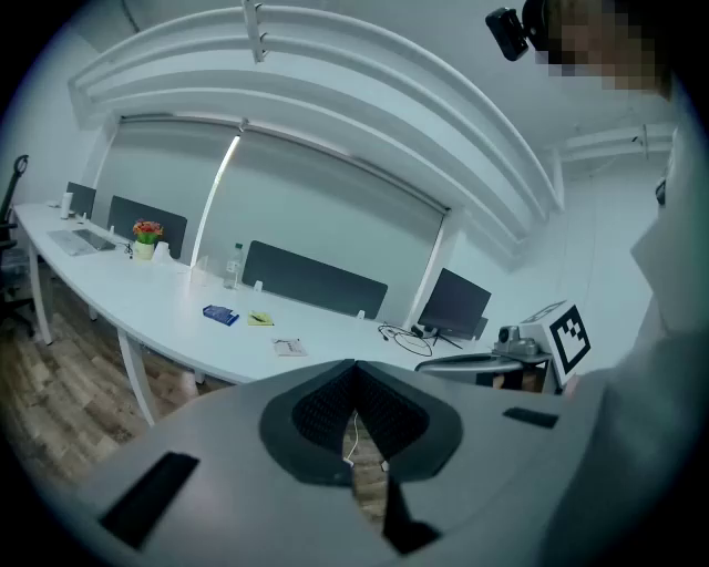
1. Is the surface at (298, 323) further back in the scene than the surface at (472, 378)?
yep
2. How far off is the surface at (328, 182) from whoever took this picture (m)? Just the number.
1.061
3. Estimate, in the real 3D scene, the distance from the surface at (298, 323) to the surface at (328, 182). Answer in m. Just the number.
0.952
4. Range to the surface at (253, 251) (m)? Just the number.
0.768
5. Guess how far the surface at (275, 219) is from the lens. Answer in m. Just the number.
1.029
